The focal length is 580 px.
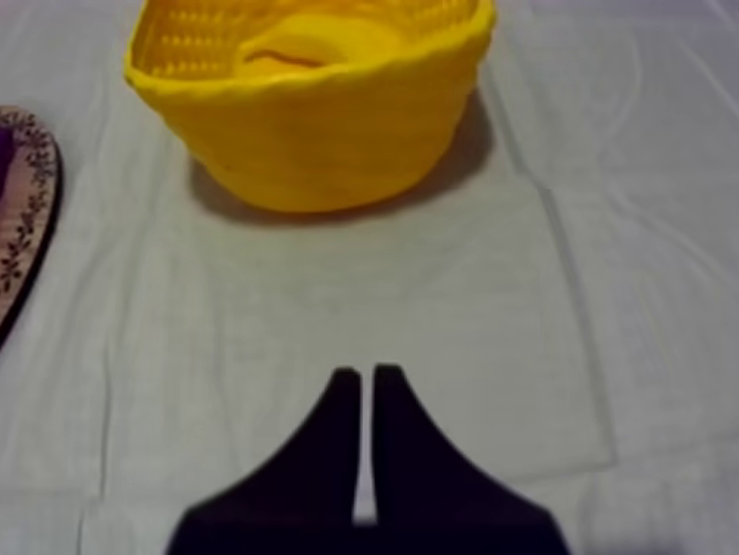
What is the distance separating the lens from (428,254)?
0.297 metres

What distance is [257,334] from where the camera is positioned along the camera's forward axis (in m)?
0.280

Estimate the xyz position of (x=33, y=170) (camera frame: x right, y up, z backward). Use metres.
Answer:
(-0.238, 0.075, -0.350)

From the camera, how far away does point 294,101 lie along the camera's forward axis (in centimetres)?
22.7

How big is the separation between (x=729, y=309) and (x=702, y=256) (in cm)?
3.5

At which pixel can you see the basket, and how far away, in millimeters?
(319, 140), 255 millimeters

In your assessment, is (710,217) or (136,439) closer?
(136,439)

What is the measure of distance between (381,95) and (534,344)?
13.5cm

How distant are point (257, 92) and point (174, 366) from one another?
141 millimetres

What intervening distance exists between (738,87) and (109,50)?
52.2 centimetres

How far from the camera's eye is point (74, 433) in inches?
10.11

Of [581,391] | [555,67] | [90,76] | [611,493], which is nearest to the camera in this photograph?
[611,493]

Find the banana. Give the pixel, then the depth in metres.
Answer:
(291, 50), 0.397 metres

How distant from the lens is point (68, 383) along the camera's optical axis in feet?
0.893

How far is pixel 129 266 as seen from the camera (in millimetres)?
309

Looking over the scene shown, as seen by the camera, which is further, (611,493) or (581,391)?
(581,391)

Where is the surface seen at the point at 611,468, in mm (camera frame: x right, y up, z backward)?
(106, -85, -227)

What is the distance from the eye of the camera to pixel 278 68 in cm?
38.9

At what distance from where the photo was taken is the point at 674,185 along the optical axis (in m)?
0.310
